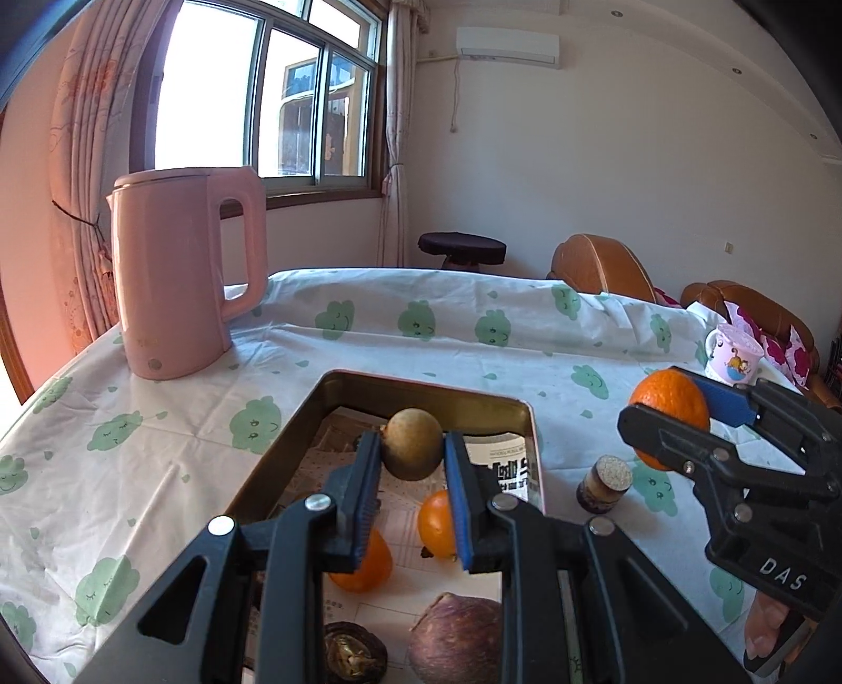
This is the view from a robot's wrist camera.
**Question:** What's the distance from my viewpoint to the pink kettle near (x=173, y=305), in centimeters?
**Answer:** The camera is 25.6cm from the pink kettle near (x=173, y=305).

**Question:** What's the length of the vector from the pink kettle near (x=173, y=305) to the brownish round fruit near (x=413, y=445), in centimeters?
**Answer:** Best guess: 29.2cm.

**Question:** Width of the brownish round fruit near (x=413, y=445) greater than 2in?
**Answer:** nope

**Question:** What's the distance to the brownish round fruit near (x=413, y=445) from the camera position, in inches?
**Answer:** Roughly 4.4in from the viewpoint.

